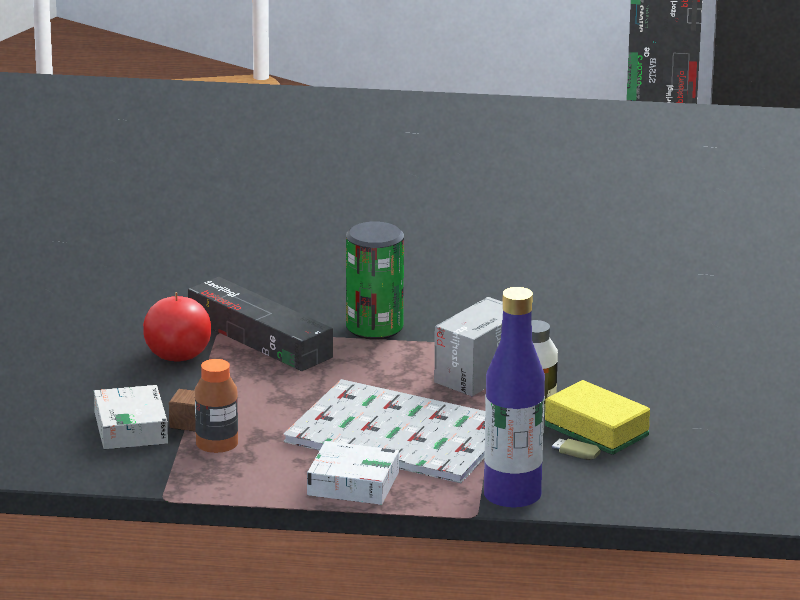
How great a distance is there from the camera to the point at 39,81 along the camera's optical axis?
14.032 feet

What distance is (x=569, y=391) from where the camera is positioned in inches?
133.26

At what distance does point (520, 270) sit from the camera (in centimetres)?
374.1

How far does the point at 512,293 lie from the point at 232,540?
1885 mm

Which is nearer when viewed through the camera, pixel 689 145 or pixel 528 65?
pixel 689 145

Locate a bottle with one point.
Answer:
[514,409]

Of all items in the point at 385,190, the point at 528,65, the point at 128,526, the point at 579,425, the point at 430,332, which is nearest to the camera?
the point at 579,425

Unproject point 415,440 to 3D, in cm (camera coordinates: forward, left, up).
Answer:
(333.1, -1.7, -15.0)

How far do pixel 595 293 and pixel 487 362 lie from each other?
0.283 m

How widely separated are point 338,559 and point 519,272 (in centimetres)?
127.2

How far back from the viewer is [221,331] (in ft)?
11.737

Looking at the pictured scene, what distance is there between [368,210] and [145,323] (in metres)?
0.487

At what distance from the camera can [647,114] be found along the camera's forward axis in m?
4.185

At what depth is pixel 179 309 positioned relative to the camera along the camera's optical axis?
348.5cm

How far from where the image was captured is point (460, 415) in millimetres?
3383

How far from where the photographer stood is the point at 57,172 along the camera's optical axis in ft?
13.111

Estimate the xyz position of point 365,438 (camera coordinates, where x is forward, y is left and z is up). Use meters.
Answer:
(3.334, 0.037, -0.148)
